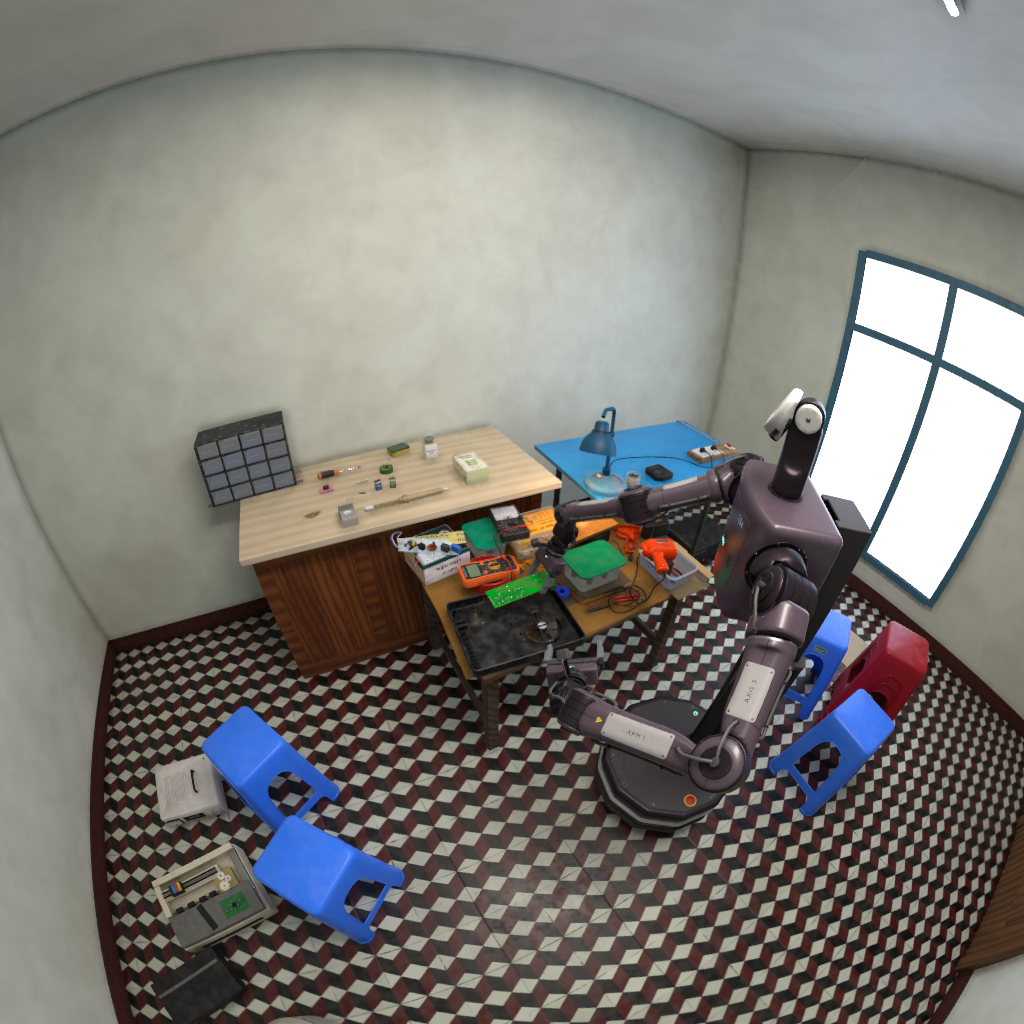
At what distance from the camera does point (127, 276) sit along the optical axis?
44.28 inches

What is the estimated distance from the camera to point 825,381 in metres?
2.309

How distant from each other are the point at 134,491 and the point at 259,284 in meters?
1.093

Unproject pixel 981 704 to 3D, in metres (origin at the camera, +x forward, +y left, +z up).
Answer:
(1.479, -2.892, -1.186)

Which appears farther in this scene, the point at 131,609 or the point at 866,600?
the point at 866,600

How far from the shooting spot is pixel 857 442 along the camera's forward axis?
2205 millimetres

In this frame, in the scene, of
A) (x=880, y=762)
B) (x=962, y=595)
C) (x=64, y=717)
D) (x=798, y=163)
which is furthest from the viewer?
(x=798, y=163)

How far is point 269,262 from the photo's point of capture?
1.424m

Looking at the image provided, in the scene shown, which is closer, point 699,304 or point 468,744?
point 468,744

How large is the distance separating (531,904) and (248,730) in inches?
44.26

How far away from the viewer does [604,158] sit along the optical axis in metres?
1.798

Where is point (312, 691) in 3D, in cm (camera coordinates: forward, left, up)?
(183.4, 92.6, -83.4)

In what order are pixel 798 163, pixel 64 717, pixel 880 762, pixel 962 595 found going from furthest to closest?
1. pixel 798 163
2. pixel 962 595
3. pixel 880 762
4. pixel 64 717

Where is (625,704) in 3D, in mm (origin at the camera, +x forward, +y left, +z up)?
(1850, -510, -865)

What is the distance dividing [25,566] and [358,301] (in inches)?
77.30

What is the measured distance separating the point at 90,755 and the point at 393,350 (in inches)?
95.15

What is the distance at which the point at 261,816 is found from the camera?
1.110 metres

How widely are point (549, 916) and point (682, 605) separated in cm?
175.1

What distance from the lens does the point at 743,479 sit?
859 mm

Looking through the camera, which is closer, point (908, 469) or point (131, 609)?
point (131, 609)

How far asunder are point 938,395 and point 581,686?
8.352ft

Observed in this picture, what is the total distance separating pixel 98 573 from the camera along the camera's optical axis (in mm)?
1586

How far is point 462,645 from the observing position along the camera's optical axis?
52.98 inches
